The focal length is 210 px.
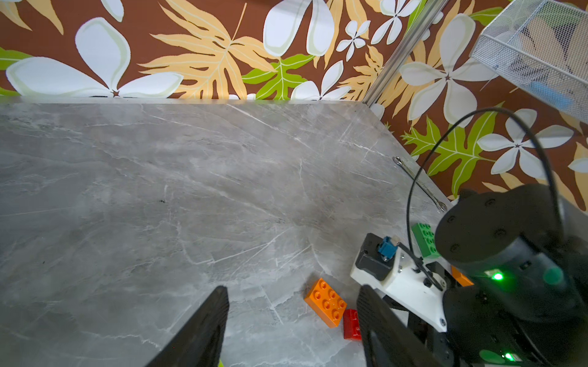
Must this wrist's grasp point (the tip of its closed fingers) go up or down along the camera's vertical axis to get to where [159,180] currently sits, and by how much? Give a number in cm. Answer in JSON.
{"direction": "up", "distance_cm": 5.1}

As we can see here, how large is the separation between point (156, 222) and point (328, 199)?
0.28 m

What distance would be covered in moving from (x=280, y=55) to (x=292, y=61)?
0.04 metres

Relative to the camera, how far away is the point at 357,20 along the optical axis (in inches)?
19.66

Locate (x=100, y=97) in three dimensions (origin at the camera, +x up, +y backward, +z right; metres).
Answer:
(0.137, -0.360, -0.335)

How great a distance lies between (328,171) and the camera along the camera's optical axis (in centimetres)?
45.1

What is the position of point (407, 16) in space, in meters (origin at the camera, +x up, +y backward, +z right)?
(0.422, -0.563, 0.313)

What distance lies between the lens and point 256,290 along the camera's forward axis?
0.27 metres

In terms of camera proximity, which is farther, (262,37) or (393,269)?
(262,37)

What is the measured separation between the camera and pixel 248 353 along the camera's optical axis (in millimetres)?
229

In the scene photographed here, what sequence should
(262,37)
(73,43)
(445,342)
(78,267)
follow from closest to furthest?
(445,342)
(78,267)
(73,43)
(262,37)

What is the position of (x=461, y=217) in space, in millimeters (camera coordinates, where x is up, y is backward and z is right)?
(-28, -165, 135)

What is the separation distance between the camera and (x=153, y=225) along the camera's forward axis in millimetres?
266

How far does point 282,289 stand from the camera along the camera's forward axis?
281mm

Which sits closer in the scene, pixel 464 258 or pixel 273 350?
pixel 464 258

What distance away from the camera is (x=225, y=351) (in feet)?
0.73

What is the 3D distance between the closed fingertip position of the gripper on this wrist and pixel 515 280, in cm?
13.6

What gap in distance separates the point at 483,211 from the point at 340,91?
0.60 meters

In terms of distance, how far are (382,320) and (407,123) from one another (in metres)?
0.74

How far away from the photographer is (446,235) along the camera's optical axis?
16.5cm

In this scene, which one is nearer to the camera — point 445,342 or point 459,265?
point 459,265

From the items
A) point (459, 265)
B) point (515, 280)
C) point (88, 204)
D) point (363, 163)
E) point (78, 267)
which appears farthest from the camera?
point (363, 163)

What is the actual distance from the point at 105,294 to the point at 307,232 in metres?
0.26

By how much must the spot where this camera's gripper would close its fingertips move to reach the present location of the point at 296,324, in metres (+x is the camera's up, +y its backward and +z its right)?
(-0.121, -0.168, 0.005)

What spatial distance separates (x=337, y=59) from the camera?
56.4 centimetres

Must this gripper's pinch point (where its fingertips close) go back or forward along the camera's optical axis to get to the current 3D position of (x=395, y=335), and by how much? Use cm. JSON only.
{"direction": "back", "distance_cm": 3.0}

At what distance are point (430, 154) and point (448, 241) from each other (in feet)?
1.79
